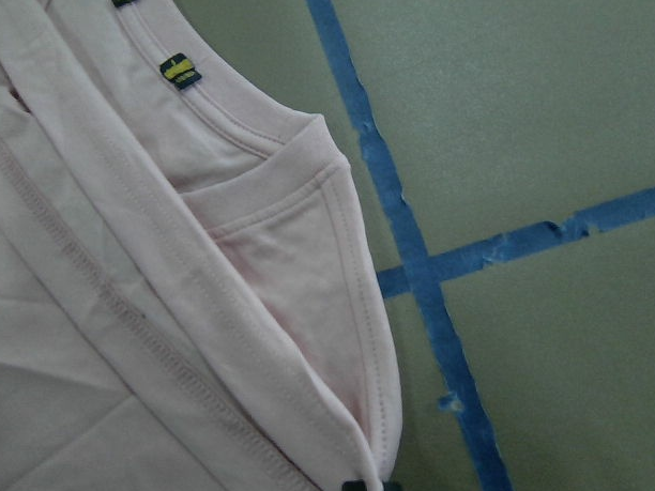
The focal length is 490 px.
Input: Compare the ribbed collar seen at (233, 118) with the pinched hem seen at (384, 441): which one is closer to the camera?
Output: the pinched hem
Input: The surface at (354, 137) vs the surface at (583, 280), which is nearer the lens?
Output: the surface at (583, 280)
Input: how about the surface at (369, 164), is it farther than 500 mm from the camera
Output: no
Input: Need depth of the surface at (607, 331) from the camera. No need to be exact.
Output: 161 mm
